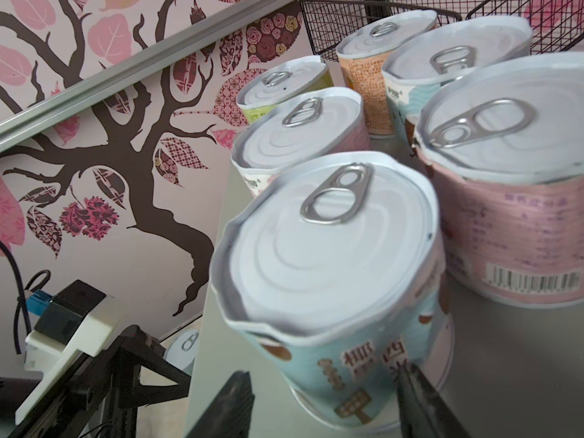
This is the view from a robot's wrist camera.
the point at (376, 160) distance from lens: 110 mm.
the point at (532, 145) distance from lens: 86 mm.
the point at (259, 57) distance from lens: 549 mm.
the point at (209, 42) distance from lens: 489 mm.
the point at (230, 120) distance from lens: 590 mm.
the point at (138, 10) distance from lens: 470 mm.
